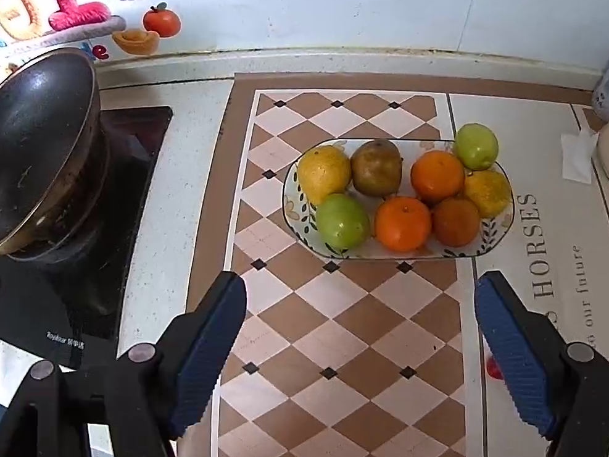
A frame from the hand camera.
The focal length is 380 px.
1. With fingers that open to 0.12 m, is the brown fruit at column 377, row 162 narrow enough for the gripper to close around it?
Yes
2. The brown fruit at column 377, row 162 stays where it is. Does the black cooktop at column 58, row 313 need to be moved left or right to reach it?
right
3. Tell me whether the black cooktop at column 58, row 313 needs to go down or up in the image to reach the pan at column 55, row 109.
up
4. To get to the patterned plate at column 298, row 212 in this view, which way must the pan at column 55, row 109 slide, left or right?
right
